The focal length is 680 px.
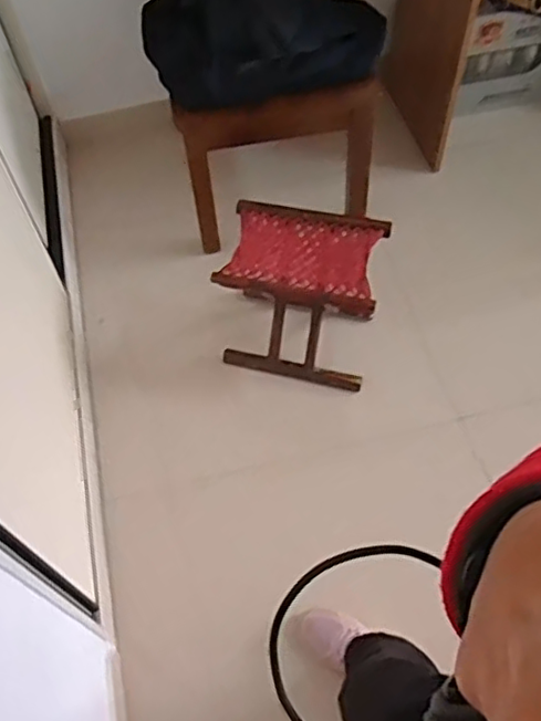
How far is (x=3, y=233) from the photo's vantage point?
1.21 m

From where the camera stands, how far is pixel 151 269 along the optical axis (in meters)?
1.76

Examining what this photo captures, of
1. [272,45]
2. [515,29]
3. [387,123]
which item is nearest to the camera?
[272,45]

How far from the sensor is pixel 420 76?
6.016 ft

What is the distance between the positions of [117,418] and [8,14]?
3.440 feet

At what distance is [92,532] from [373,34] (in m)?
1.20

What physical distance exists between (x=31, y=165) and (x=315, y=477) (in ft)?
3.55

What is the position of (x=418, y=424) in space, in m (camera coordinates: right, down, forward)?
(0.317, 0.135, 1.519)

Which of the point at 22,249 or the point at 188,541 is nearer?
the point at 22,249

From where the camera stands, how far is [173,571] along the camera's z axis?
146.2 cm

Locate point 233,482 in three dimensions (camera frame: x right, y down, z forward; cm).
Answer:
(-8.3, 26.9, 154.3)

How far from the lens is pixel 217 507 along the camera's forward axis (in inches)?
60.07

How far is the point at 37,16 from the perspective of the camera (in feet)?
5.32

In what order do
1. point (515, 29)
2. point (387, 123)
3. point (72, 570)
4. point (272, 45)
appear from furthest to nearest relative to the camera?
1. point (387, 123)
2. point (515, 29)
3. point (272, 45)
4. point (72, 570)

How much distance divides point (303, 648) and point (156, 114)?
53.89 inches

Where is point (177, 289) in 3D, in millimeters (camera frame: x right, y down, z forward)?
(-237, -182, 1719)

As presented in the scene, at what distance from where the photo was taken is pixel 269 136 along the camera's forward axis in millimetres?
1428

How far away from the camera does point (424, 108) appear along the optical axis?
1890 millimetres

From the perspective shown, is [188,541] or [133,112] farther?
[133,112]

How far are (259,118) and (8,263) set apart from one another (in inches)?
23.88

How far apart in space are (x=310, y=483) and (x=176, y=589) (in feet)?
1.19

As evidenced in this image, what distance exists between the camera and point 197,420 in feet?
5.04

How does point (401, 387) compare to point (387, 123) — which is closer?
point (401, 387)
